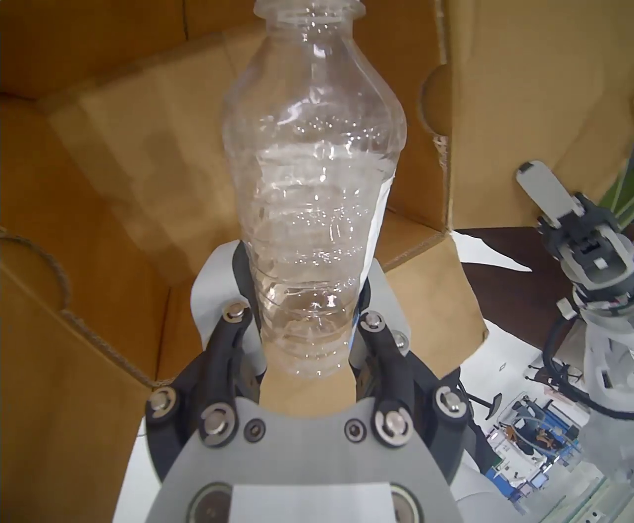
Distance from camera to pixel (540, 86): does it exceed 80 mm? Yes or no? yes
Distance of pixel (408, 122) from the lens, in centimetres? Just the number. 20.1
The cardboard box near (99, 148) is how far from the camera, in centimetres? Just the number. 21.5
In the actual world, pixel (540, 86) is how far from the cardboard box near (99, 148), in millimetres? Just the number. 358
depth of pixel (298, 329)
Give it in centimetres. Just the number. 10.5
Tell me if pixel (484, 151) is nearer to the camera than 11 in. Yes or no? yes
